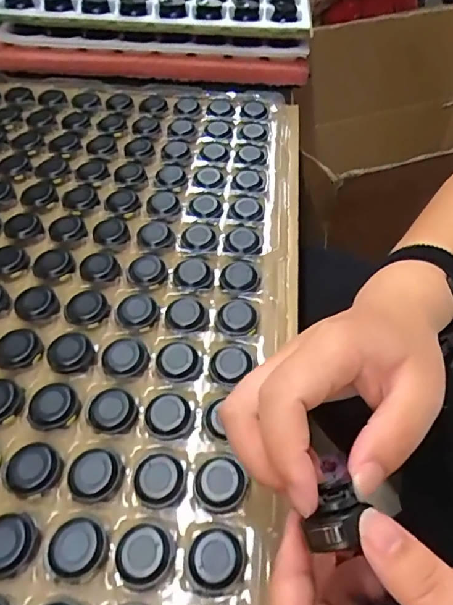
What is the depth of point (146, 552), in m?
0.24
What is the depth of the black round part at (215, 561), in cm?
24.4
